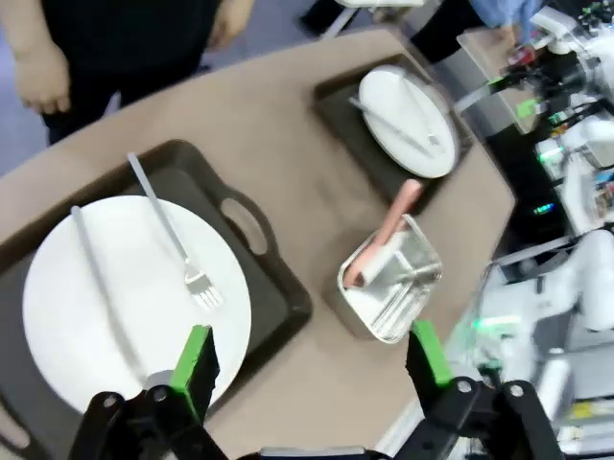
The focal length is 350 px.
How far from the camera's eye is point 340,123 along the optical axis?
62.3cm

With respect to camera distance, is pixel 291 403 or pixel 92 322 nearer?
pixel 92 322

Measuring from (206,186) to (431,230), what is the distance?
44.6cm

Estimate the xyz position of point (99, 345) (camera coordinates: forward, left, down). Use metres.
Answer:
(0.308, 0.216, 0.115)

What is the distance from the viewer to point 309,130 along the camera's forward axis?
58.0 centimetres

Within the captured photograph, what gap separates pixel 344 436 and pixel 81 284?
390 mm

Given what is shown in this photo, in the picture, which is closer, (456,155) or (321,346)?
(321,346)

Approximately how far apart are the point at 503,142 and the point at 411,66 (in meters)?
1.270

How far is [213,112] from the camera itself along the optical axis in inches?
19.29

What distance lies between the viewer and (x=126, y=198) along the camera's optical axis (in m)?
0.364

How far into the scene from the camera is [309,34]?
210.2cm

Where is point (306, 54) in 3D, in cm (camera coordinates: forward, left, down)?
(64.9, -0.1, -37.2)

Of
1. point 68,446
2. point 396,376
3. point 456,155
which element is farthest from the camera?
point 456,155

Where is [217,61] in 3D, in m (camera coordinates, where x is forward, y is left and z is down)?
(1.613, 0.460, -0.900)

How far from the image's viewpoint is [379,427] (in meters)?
0.462

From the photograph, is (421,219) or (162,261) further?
(421,219)

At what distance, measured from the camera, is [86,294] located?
319 millimetres

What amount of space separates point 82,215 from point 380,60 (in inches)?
29.76

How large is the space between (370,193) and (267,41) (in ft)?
5.561

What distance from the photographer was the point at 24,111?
103.8 centimetres

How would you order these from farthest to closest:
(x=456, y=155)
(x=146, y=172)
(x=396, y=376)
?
(x=456, y=155) > (x=396, y=376) > (x=146, y=172)

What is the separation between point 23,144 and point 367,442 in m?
1.484

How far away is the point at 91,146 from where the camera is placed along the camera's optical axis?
377 millimetres
